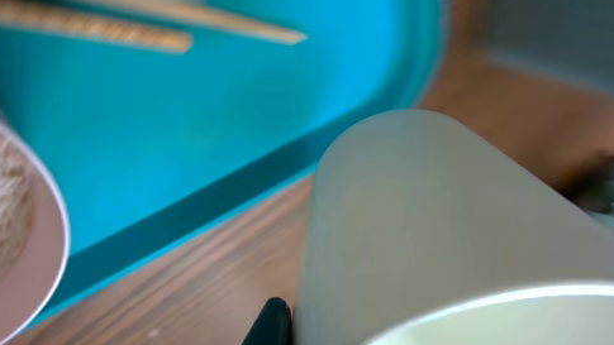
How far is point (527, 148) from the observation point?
373mm

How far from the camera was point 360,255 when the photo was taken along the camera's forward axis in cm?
7.0

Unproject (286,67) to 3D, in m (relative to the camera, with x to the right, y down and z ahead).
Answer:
(-0.010, -0.051, 0.201)

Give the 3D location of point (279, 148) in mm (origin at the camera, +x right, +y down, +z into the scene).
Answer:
(-15, -13, 226)

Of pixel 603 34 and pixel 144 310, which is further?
pixel 144 310

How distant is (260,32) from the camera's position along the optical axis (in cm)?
18.3

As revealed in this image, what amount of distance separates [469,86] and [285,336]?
0.837 ft

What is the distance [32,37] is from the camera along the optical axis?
0.466 feet

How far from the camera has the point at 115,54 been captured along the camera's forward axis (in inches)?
6.27

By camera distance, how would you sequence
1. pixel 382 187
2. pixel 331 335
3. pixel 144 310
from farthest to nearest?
1. pixel 144 310
2. pixel 382 187
3. pixel 331 335

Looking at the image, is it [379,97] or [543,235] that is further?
[379,97]

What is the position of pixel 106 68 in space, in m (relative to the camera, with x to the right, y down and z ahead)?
(-0.079, -0.041, 0.160)

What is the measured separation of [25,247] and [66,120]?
52 millimetres

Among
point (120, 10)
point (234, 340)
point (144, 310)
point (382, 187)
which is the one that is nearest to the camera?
point (382, 187)

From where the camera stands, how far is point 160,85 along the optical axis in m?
0.174

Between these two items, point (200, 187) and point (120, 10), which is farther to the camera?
point (200, 187)

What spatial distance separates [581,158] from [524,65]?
263mm

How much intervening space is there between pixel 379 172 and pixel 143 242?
5.94 inches

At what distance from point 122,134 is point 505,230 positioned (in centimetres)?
16.0

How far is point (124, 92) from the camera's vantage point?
16.8 centimetres

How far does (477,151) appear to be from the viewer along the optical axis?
0.327ft

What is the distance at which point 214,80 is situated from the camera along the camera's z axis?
186 millimetres

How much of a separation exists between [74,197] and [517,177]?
0.578ft
